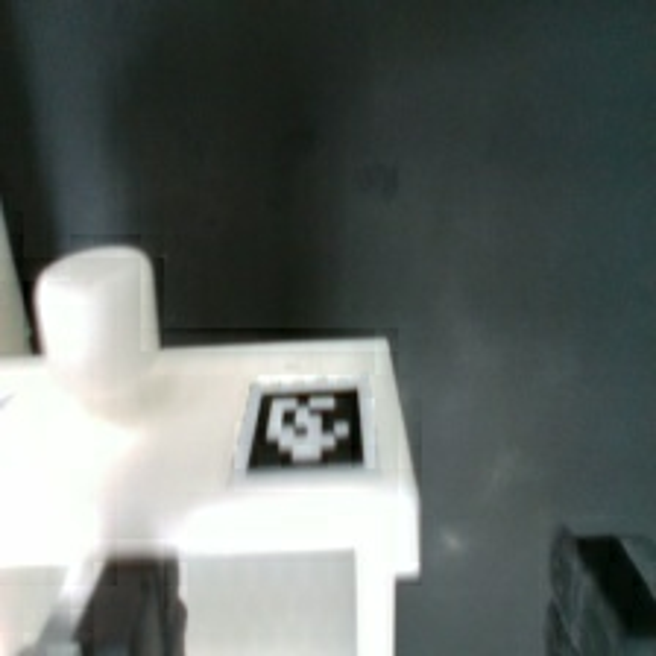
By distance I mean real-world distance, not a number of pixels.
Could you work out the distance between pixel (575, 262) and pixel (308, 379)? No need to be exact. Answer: 11cm.
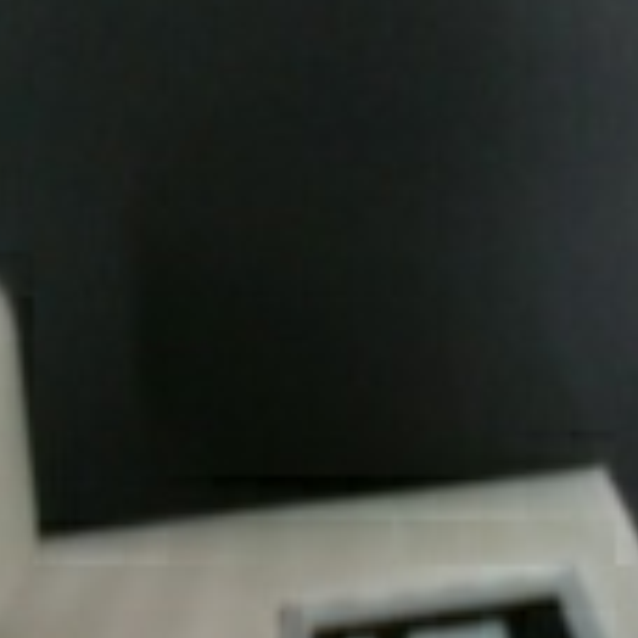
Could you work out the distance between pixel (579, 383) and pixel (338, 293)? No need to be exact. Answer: 2cm.
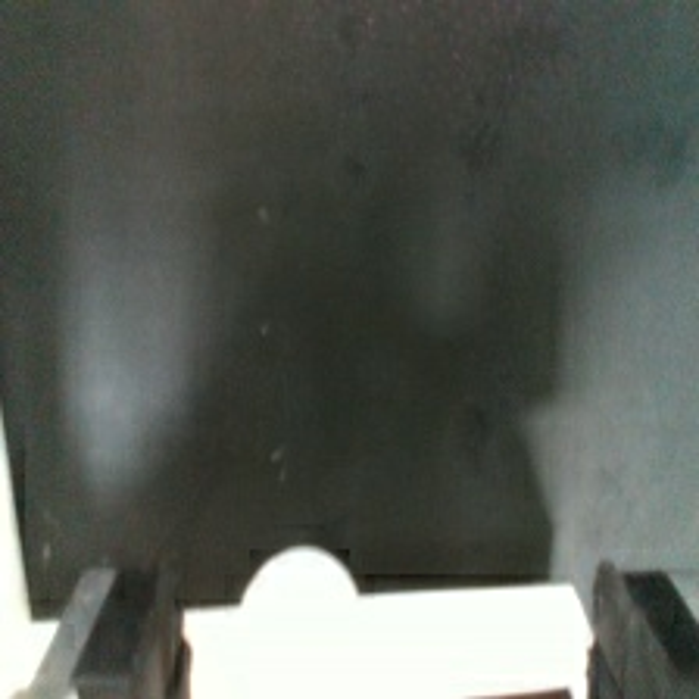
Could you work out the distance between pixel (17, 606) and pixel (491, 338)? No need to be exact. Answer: 10cm.
